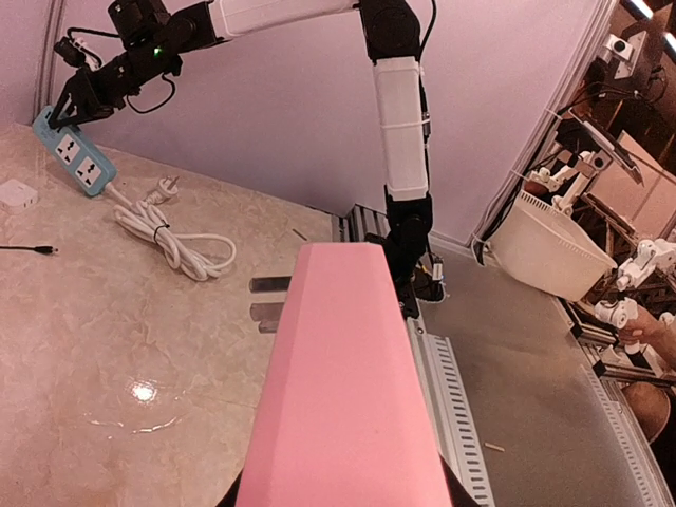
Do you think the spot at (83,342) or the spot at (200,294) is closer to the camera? spot at (83,342)
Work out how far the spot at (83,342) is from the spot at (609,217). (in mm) 4185
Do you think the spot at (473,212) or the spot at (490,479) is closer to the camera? spot at (490,479)
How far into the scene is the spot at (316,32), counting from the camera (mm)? 577
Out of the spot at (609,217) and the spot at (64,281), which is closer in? spot at (64,281)
